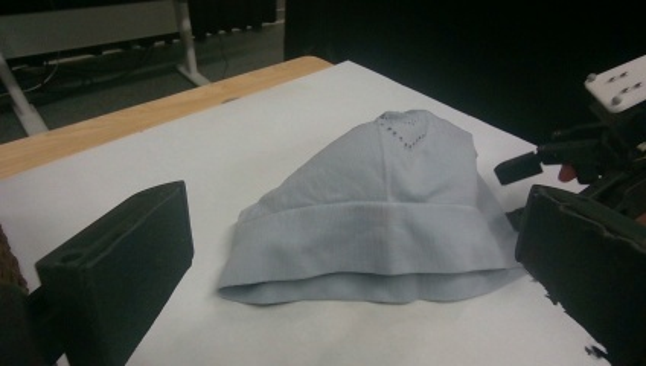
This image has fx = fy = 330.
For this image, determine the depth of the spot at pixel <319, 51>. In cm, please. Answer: About 145.4 centimetres
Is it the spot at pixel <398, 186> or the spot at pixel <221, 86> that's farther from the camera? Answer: The spot at pixel <221, 86>
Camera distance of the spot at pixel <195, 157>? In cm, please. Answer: About 37.7 centimetres
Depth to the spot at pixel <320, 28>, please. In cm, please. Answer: About 138.8 centimetres
